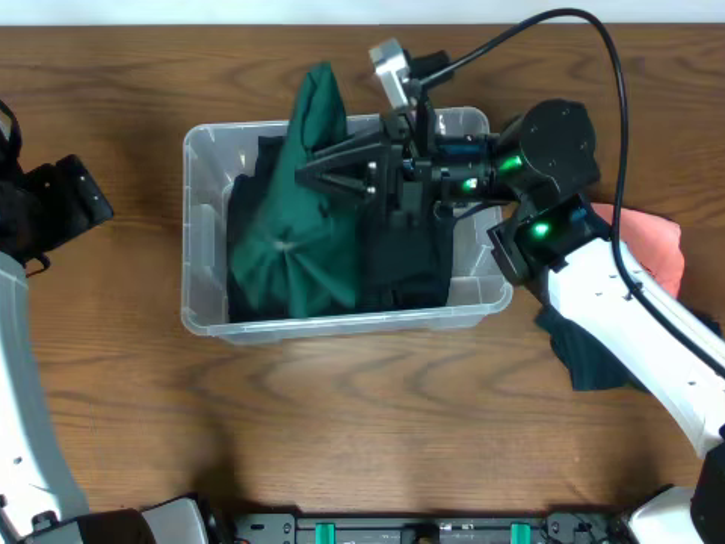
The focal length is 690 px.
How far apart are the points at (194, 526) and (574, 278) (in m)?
0.432
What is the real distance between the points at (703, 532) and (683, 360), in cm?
12.7
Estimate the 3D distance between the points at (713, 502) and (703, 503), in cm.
1.7
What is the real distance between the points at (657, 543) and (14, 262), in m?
0.589
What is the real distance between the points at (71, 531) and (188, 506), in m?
0.308
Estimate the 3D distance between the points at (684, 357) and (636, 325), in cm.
3.9
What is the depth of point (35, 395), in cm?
43.8
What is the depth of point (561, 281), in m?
0.531
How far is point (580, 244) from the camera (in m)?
0.542
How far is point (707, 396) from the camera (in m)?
0.442
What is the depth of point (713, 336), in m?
0.470
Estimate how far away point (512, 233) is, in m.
0.567
